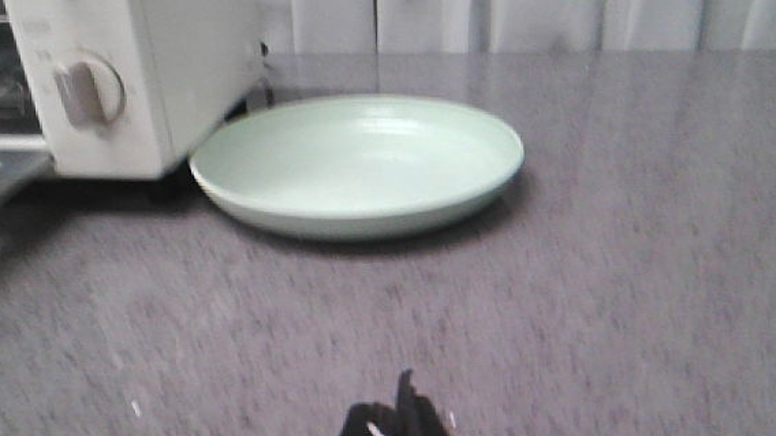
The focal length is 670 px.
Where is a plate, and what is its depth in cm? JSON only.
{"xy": [346, 167], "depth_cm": 43.8}
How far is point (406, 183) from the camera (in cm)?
41.2
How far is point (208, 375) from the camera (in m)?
0.265
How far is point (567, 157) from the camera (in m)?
0.451
